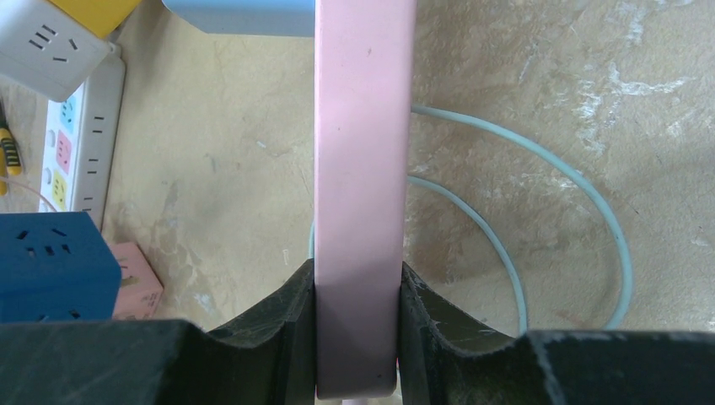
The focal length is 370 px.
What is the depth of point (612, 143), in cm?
13.2
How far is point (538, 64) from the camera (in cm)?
14.3
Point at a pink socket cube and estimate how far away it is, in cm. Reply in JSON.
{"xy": [140, 287], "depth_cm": 31.4}
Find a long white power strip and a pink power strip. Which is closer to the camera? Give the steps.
Long white power strip: at (83, 118), depth ≈ 31.8 cm
Pink power strip: at (363, 29), depth ≈ 10.0 cm
Depths: 10.0 < 31.8
Answer: pink power strip
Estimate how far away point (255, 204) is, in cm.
24.3
